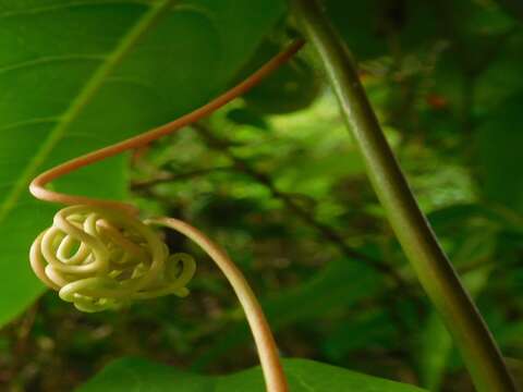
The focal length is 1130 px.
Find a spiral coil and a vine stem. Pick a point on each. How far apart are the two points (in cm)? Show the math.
Spiral coil: at (106, 260), depth: about 15.6 cm
Vine stem: at (147, 138), depth: about 17.3 cm
Offset in the image plane: about 1.8 cm
Depth offset = 17.3 - 15.6 = 1.7 cm
Distance = sqrt(offset in the image plane^2 + depth offset^2) = sqrt(1.8^2 + 1.7^2) = 2.5 cm
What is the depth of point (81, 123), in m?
0.197
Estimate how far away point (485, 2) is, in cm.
25.6
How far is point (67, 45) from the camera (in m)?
0.182
